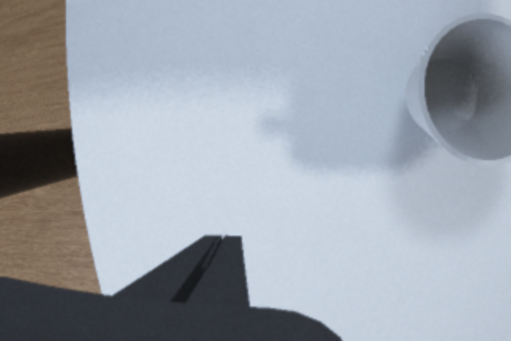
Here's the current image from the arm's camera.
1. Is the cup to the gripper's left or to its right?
right
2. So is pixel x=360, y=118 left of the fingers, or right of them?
right
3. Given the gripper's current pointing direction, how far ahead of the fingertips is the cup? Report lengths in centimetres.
9.7 cm
